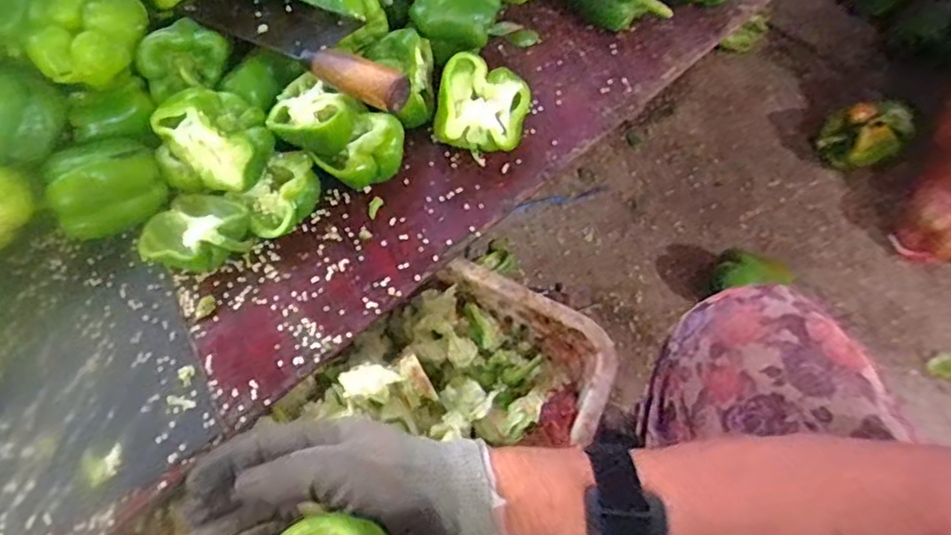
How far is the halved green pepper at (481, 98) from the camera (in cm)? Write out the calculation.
Opposite edges: (501, 67), (474, 156)
Physical size ≈ 9.2 cm
Size in the image = √((501 - 474)² + (156 - 67)²) = 93 px
Focal length ≈ 620 px
Distance from the camera = focal length × physical size / size in the image = 620 × 9.2 / 93 = 61.3 cm
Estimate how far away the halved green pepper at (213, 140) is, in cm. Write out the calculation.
Opposite edges: (157, 136), (274, 137)
Physical size ≈ 11.0 cm
Size in the image = √((274 - 157)² + (137 - 136)²) = 117 px
Distance from the camera = focal length × physical size / size in the image = 620 × 11.0 / 117 = 58.3 cm
